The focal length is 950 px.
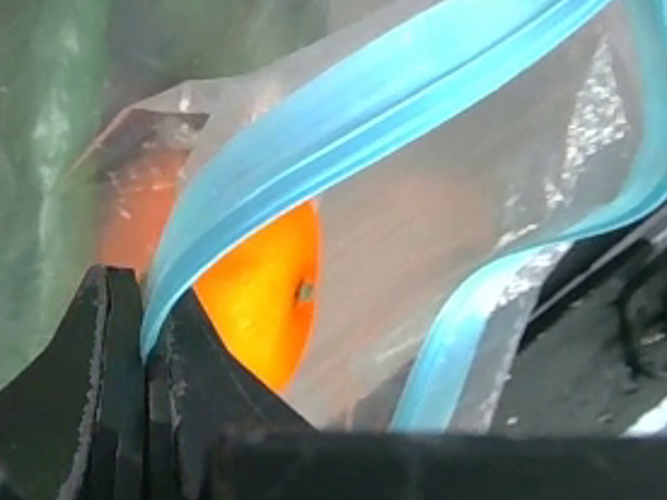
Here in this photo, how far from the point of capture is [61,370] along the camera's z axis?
100 mm

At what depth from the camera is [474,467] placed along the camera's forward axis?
0.036 m

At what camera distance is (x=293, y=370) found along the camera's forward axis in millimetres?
263

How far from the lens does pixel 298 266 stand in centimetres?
24.2

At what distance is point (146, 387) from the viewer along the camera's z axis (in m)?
0.098

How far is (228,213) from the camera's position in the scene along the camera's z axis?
124mm

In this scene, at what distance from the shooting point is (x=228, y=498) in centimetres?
3.6

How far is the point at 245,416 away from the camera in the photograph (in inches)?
3.54

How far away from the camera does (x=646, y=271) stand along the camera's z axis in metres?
0.581
